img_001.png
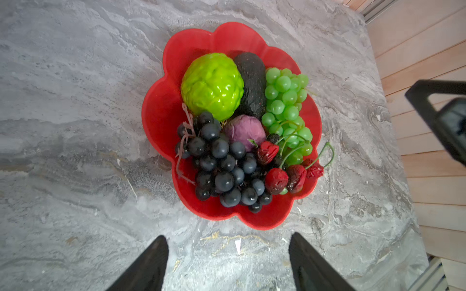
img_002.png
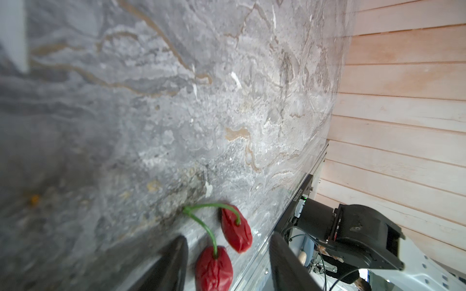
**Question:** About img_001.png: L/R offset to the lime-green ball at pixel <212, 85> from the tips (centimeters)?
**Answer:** 1.5 centimeters left

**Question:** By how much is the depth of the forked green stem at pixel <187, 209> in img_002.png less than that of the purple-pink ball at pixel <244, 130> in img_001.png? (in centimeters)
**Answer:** 10.7 centimeters

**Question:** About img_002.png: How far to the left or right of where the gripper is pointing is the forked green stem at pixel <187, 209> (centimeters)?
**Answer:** 2.2 centimeters left

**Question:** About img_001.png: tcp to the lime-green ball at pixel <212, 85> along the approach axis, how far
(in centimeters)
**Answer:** About 12.2 centimeters

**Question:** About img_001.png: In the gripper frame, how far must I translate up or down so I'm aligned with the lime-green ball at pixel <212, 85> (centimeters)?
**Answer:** 6.7 centimeters up

